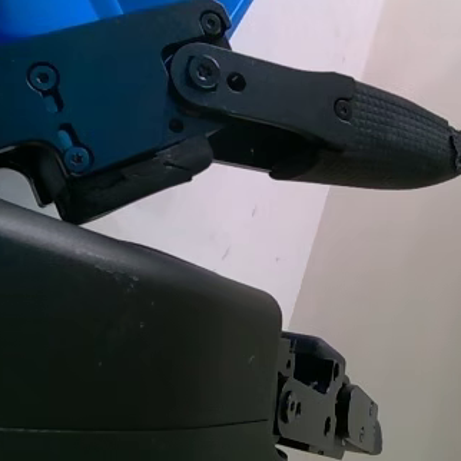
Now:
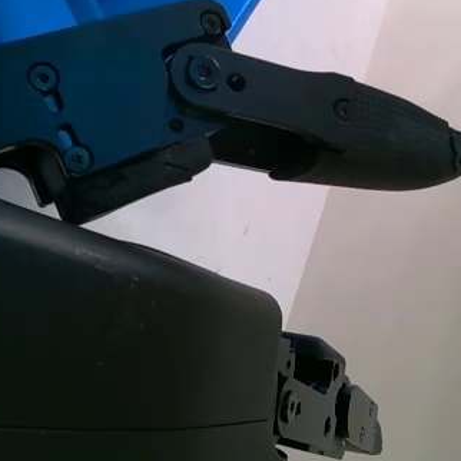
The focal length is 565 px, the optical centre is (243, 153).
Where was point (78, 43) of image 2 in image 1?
on the gripper
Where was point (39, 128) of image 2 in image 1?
on the gripper
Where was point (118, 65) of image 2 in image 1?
on the gripper
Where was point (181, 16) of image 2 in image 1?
on the gripper
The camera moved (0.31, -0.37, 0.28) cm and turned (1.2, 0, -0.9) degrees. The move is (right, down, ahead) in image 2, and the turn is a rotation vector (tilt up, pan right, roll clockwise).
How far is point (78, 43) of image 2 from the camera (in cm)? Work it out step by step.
Match in image 1: it moves with the camera, so can't triangulate
Depth ≈ 8.2 cm
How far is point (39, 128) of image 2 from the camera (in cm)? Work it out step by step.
Match in image 1: it moves with the camera, so can't triangulate
Depth ≈ 7.7 cm
